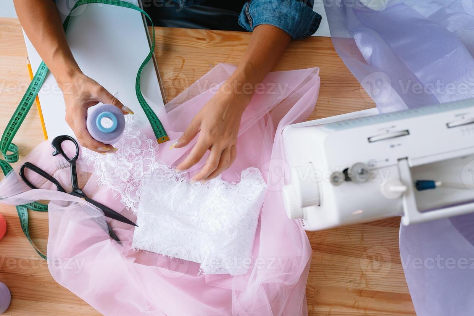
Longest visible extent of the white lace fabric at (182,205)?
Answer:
Approximately 295 millimeters.
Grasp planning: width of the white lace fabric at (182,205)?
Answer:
193 millimeters, roughly.
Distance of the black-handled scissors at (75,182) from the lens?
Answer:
I'd estimate 682 millimeters.
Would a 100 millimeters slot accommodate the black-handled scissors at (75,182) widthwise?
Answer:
yes
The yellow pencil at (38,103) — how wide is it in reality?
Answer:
Around 7 millimeters, I'd say.
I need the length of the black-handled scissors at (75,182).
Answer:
About 199 millimeters, I think.
